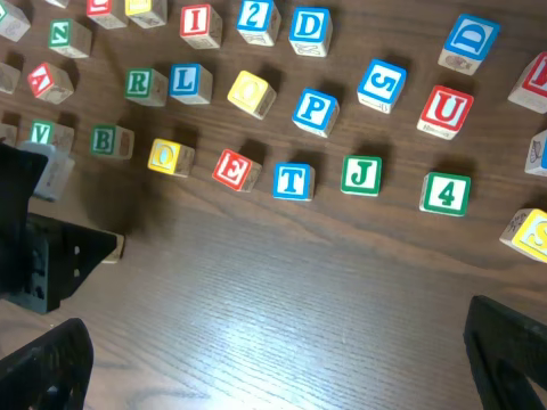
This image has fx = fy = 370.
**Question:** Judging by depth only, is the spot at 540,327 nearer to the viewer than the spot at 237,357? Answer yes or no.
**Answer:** Yes

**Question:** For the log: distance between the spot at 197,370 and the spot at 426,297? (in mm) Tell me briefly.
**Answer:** The distance is about 230 mm.

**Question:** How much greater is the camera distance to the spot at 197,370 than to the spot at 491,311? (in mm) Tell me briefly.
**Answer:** The gap is 283 mm.

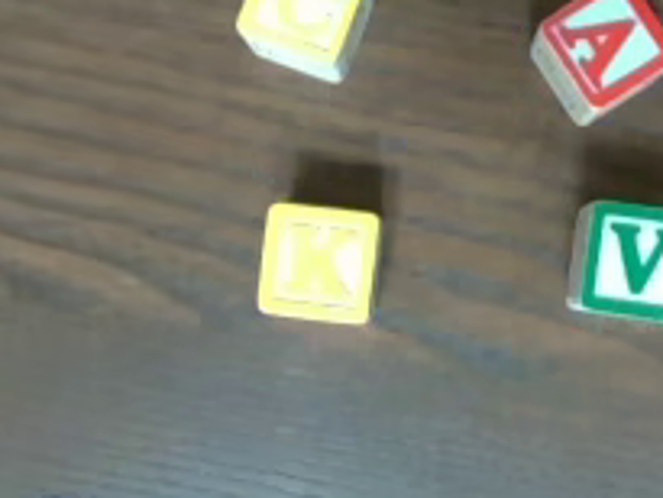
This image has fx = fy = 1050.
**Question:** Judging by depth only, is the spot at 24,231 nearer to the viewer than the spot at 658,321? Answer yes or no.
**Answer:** No

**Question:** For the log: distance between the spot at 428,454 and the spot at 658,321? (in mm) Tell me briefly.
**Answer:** The distance is about 79 mm.

